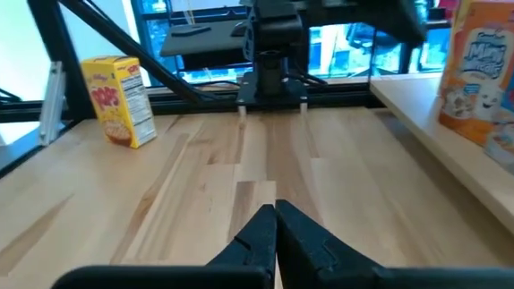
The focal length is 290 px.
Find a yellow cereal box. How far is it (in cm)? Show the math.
Pixel: (118, 92)
Edges: (108, 57), (131, 146)
Size in pixels = sqrt((131 - 108)^2 + (146 - 57)^2) = 92 px
True size ≈ 12.6 cm
Depth = focal length * true size / size in pixels = 290 * 12.6 / 92 = 39.7 cm
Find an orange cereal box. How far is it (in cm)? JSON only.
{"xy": [490, 30], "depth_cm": 25.3}
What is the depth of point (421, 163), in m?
0.343
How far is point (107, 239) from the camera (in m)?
0.269
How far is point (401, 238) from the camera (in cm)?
24.6
